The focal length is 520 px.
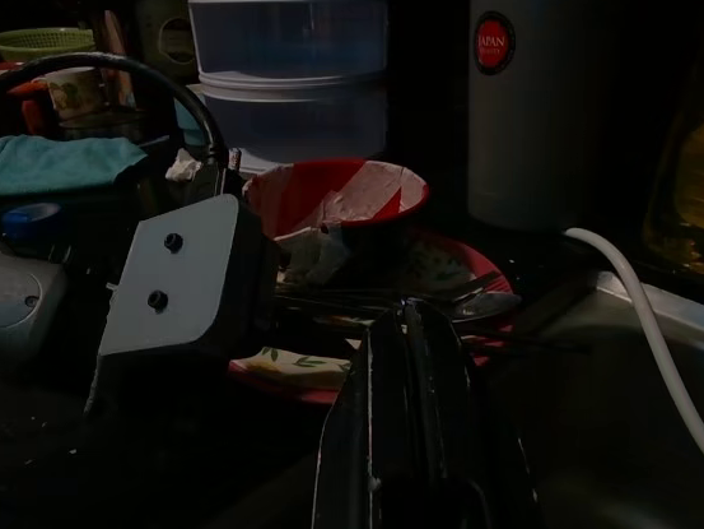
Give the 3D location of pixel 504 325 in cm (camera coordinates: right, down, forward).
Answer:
(9.5, 3.8, 31.9)

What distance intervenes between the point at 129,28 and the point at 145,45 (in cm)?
4.2

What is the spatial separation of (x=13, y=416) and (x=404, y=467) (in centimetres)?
28.4

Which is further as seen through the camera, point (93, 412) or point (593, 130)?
point (593, 130)

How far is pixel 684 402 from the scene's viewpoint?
0.35m

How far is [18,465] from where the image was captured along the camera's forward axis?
24.8 centimetres

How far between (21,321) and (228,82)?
0.45 m

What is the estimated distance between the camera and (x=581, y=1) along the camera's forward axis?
1.181 ft

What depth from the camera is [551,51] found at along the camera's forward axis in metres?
0.38

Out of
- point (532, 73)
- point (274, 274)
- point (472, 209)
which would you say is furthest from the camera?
point (472, 209)

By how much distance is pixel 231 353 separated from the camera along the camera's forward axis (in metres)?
0.16

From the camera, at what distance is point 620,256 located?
40.4 cm

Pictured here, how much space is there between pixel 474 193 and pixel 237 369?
11.13 inches

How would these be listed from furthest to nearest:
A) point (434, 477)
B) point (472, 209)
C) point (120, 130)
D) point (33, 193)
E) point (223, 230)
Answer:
point (120, 130)
point (33, 193)
point (472, 209)
point (223, 230)
point (434, 477)

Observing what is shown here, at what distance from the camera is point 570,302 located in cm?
40.8

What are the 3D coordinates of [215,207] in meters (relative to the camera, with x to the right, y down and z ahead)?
(-0.044, -0.019, 0.169)

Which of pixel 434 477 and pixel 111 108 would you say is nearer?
pixel 434 477

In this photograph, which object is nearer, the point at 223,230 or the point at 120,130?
the point at 223,230

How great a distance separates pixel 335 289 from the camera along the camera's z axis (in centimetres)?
35.3

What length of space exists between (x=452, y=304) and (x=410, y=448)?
10.82 inches

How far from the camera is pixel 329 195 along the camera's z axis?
1.402 ft

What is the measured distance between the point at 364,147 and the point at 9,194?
0.40 meters

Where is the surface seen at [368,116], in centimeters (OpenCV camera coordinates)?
(2.0, -17.5, 60.0)
